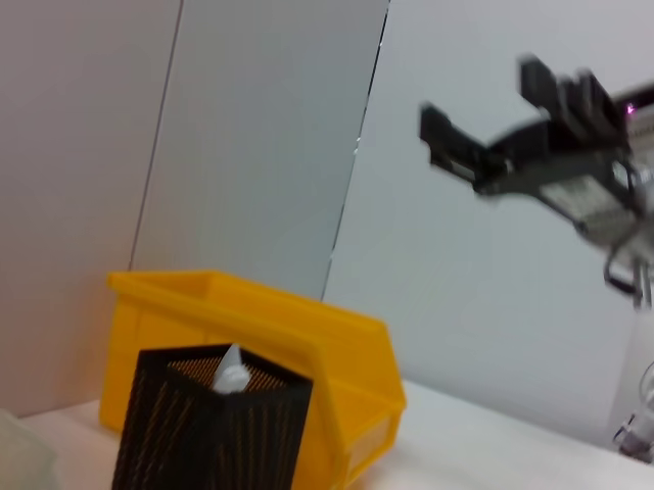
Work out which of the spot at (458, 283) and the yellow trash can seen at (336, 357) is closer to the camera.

The yellow trash can seen at (336, 357)

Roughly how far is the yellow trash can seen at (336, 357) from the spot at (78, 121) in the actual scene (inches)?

~11.0 inches

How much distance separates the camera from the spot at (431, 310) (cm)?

~84.4 centimeters

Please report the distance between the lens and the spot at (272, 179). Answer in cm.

~70.8 centimeters

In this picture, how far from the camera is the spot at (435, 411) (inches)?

~28.4 inches

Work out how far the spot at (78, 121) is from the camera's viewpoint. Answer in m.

~0.461 meters

